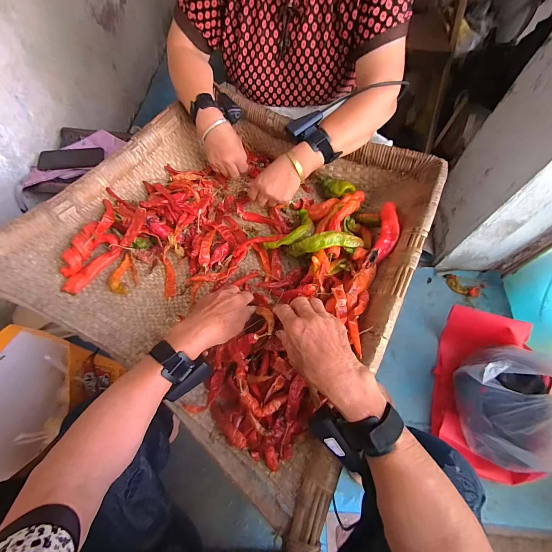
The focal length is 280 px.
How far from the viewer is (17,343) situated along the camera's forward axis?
0.56m

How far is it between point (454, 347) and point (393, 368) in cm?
18.7

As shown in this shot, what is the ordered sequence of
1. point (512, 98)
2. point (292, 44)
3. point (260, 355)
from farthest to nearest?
point (512, 98) → point (292, 44) → point (260, 355)

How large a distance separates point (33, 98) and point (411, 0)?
0.90m

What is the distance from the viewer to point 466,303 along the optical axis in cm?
98.7

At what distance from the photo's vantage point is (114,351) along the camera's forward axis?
1.395 feet

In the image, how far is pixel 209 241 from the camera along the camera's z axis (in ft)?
1.77

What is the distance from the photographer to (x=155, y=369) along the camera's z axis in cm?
32.9

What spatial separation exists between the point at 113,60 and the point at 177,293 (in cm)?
114.8

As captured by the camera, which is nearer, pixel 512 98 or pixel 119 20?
pixel 512 98

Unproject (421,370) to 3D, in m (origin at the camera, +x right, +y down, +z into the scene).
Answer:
(0.412, 0.273, 0.852)

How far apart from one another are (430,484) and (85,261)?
1.929ft

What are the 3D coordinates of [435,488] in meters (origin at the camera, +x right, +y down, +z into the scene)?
(0.148, 0.201, 0.279)

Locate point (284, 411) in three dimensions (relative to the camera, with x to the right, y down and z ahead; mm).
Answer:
(9, 177, 371)

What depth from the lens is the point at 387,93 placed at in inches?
21.77

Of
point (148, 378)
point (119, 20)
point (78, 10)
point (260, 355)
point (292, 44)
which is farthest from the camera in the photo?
point (119, 20)

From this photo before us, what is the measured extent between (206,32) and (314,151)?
35.8 cm

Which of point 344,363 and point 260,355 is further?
point 260,355

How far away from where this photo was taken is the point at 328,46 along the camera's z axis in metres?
0.59

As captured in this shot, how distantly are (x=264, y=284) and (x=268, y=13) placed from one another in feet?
1.77

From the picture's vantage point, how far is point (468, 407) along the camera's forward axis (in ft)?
2.43

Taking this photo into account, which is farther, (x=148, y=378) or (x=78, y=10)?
(x=78, y=10)

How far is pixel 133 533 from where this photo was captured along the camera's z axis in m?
0.32
